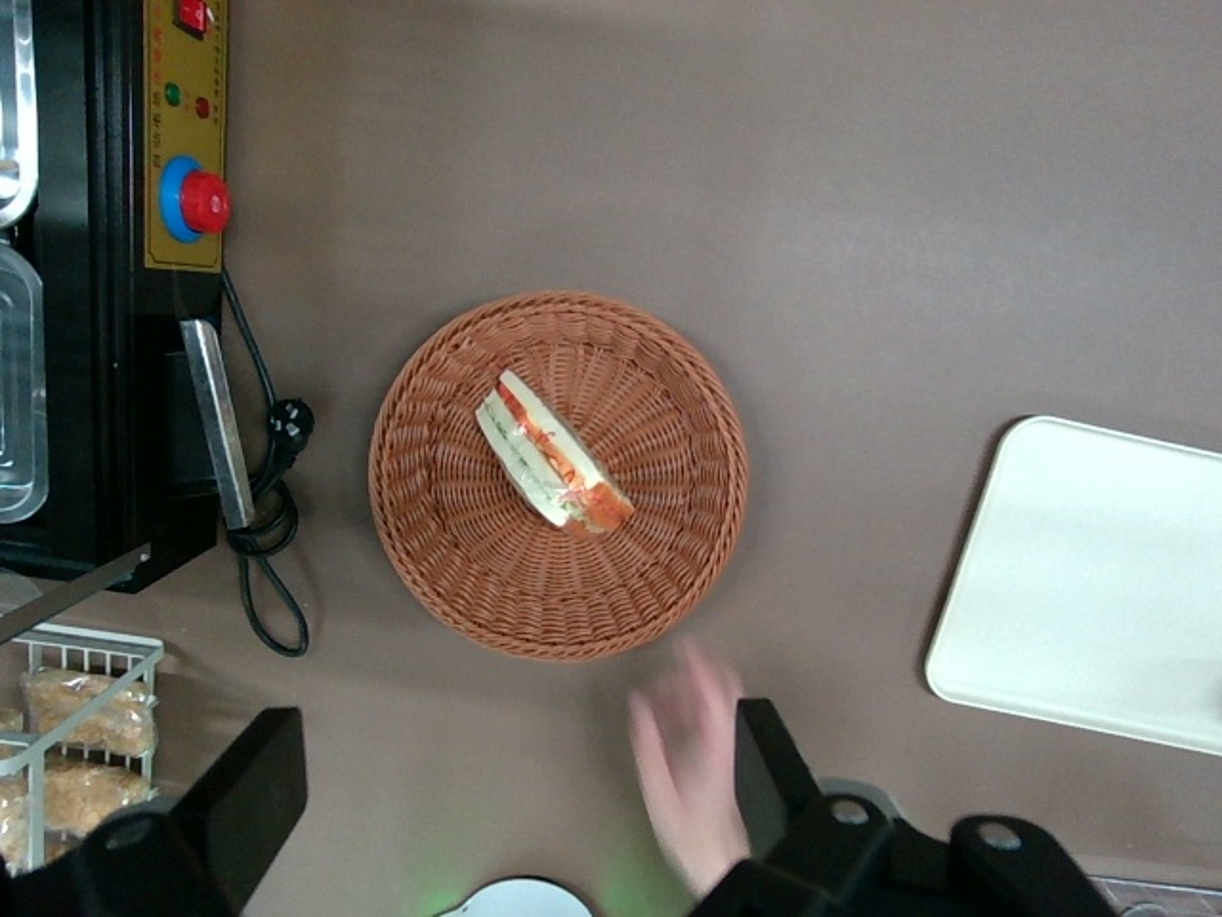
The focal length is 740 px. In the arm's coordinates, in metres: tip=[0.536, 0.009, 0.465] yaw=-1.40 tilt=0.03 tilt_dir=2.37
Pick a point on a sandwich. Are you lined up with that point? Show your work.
Sandwich: pixel (550, 451)
Spot straight below the gripper: (610, 431)
Offset right in the picture: about -0.042 m
Offset up in the picture: about -0.005 m
Picture right, in the arm's axes = (cos(yaw), sin(yaw)) = (cos(-1.40), sin(-1.40)) = (0.170, -0.985)
Picture up, in the arm's axes = (-sin(yaw), cos(yaw)) = (0.985, 0.170)
Move = offset right * picture right + offset up * picture up = -0.042 * (0.170, -0.985) + (-0.005) * (0.985, 0.170) = (-0.012, 0.041) m
Goal = tip + move = (0.536, 0.009) + (-0.012, 0.041) = (0.524, 0.050) m
Length of the move = sqrt((-0.012)^2 + 0.041^2) = 0.043 m
Lined up (within 0.02 m)? 0.043 >= 0.02, so no
